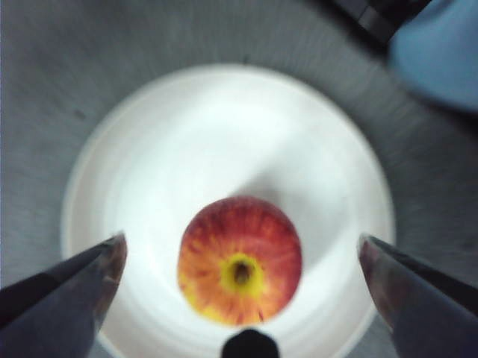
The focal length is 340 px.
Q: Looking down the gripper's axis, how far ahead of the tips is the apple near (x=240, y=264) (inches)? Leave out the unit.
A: 1.0
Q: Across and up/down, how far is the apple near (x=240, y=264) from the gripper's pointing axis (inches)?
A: left 0.1 and down 1.1
